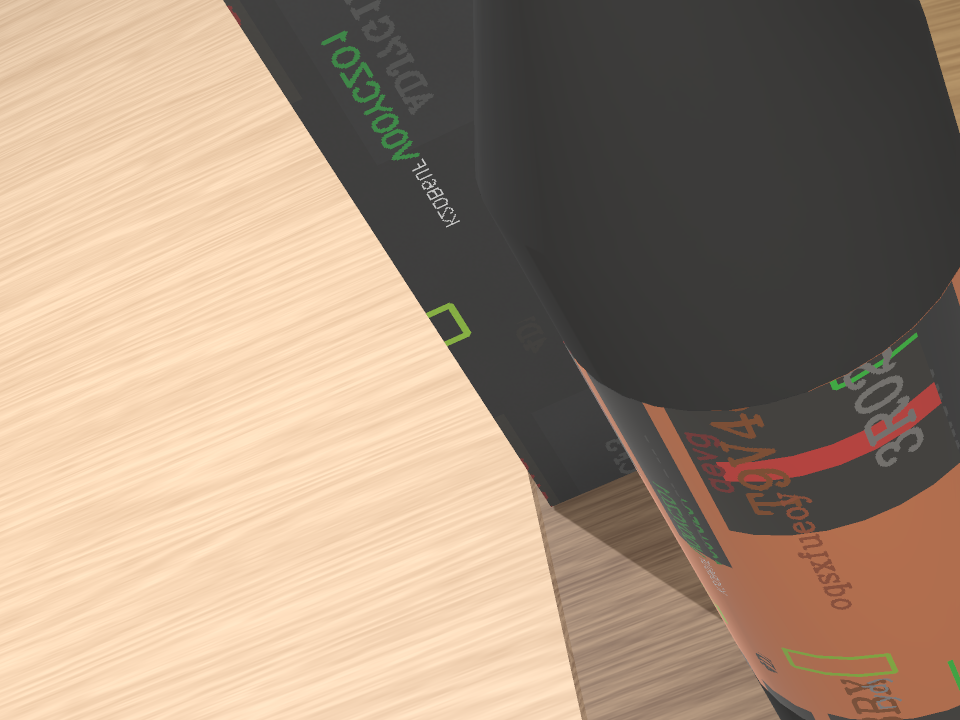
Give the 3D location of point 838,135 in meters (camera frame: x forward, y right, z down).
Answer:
(0.242, 0.052, -0.032)

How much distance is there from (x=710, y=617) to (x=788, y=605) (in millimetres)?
119

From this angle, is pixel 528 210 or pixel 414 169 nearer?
pixel 528 210

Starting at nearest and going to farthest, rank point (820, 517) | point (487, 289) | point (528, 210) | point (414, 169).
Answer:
point (528, 210) < point (820, 517) < point (414, 169) < point (487, 289)

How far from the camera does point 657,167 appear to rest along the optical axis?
242 millimetres

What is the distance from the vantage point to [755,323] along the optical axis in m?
0.26

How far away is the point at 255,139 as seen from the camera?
1.98 metres

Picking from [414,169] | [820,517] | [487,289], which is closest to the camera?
[820,517]

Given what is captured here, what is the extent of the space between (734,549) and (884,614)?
3.1 cm

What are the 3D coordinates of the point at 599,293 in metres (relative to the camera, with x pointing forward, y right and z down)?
(0.260, 0.018, -0.010)

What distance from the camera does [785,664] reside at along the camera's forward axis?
33.8cm

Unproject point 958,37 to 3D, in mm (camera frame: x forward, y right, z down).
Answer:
(522, 148, -100)

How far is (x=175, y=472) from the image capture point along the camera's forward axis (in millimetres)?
1649

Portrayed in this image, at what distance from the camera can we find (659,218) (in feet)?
0.81

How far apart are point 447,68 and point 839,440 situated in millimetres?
142

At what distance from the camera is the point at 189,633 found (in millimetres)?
1497

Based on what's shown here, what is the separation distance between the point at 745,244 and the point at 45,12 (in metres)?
2.34

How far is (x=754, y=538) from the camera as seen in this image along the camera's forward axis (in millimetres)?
301

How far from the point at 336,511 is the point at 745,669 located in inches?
44.18

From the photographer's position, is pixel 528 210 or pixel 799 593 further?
pixel 799 593

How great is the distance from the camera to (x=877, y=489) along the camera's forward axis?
0.942 feet
